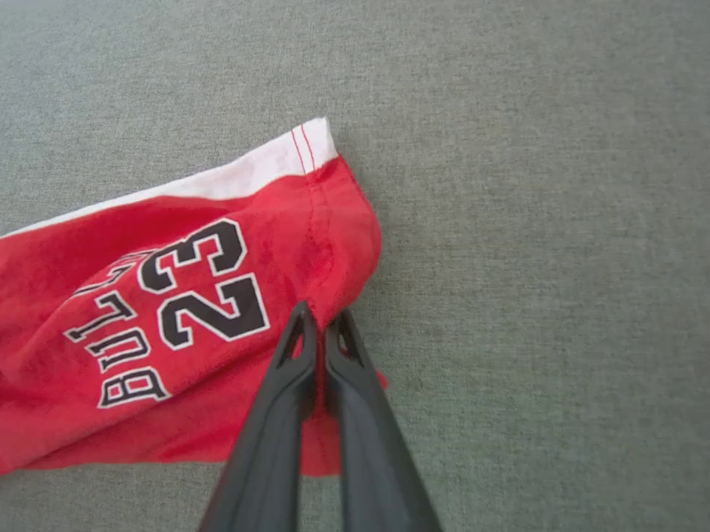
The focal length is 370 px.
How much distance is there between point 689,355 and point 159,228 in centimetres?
20.2

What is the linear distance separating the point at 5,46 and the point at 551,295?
1.314 feet

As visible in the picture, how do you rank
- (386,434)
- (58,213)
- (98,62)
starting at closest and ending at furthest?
(386,434)
(58,213)
(98,62)

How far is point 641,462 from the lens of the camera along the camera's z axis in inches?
5.25

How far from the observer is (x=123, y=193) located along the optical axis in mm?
178

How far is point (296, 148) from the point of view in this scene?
153 mm

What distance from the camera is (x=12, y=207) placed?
0.606 ft

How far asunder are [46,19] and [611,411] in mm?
425

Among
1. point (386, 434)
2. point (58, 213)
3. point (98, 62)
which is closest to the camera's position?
point (386, 434)

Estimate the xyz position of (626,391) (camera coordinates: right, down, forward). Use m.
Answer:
(0.099, 0.046, 0.139)

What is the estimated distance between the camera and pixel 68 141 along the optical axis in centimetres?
19.5

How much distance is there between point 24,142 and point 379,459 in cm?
27.2

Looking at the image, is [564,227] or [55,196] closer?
[564,227]

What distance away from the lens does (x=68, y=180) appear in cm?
18.6

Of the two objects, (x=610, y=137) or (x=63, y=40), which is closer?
(x=610, y=137)

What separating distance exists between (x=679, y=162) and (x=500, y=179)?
0.249 ft

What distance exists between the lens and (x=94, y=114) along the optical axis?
20.0 cm

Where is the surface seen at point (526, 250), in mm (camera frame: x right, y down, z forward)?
(69, -6, 155)

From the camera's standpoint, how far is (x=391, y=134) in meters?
0.18

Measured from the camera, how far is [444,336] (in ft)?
0.48

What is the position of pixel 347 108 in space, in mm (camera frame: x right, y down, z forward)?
(-4, -80, 183)

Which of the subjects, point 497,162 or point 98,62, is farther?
point 98,62
